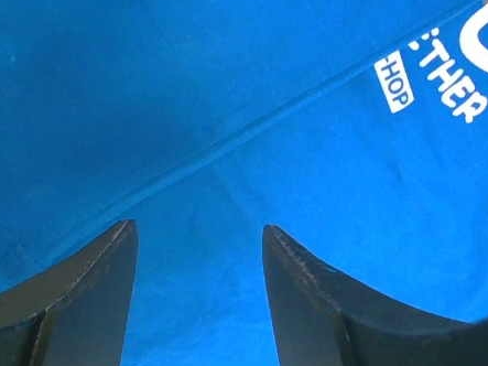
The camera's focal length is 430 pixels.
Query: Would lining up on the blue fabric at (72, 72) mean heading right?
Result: no
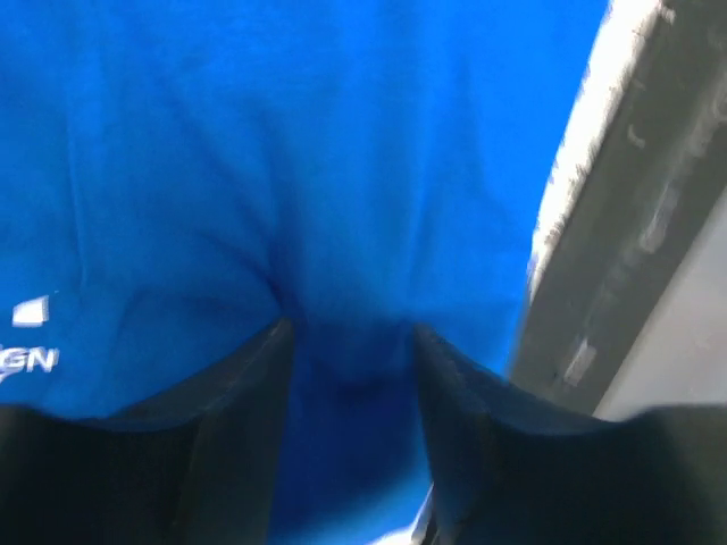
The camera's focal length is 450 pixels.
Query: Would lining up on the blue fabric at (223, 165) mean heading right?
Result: no
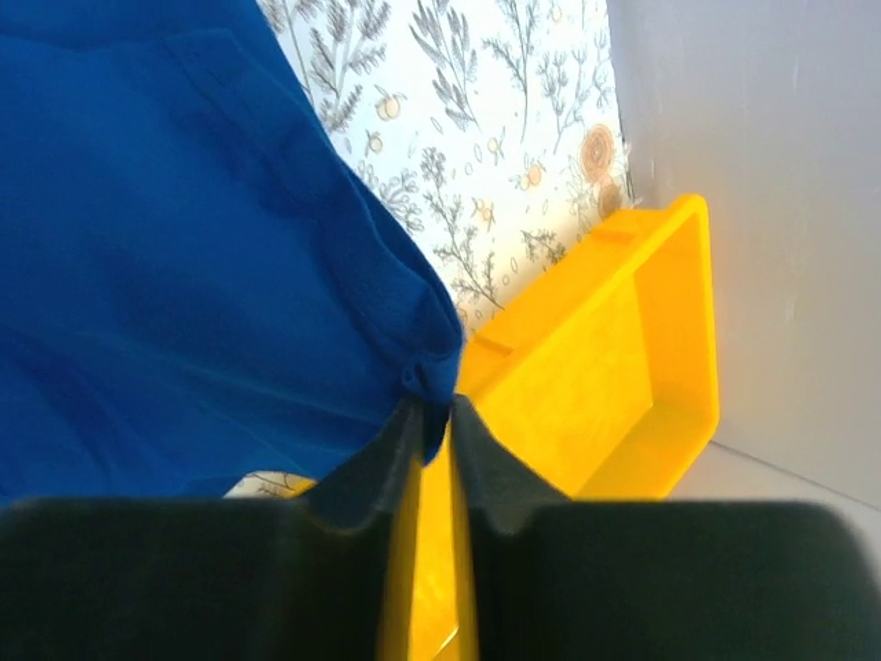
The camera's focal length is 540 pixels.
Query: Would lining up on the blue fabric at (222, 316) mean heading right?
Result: no
